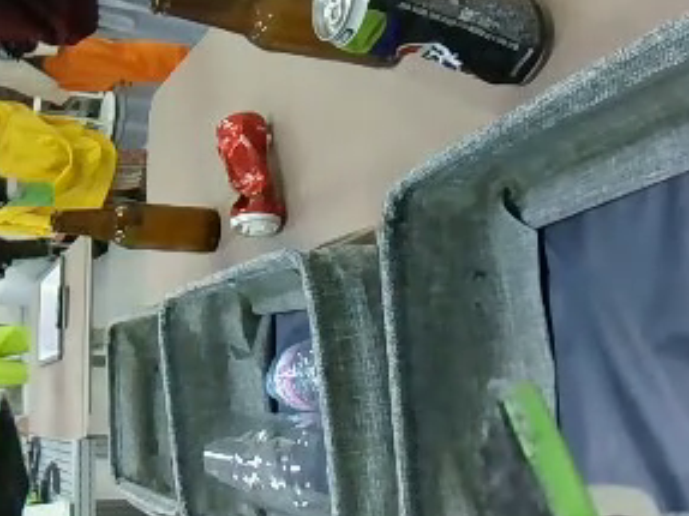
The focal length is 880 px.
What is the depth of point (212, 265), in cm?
100.7
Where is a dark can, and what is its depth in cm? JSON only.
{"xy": [375, 10], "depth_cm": 44.8}
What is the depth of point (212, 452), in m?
0.766
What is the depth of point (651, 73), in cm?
31.3
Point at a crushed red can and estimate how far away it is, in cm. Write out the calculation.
Position in the image: (258, 214)
Opposite edges: (240, 112), (261, 233)
Apparent size = sqrt((261 - 240)^2 + (233 - 112)^2) = 123 px
True size: about 12.4 cm
Distance = focal length * true size / apparent size = 880 * 12.4 / 123 = 88.7 cm
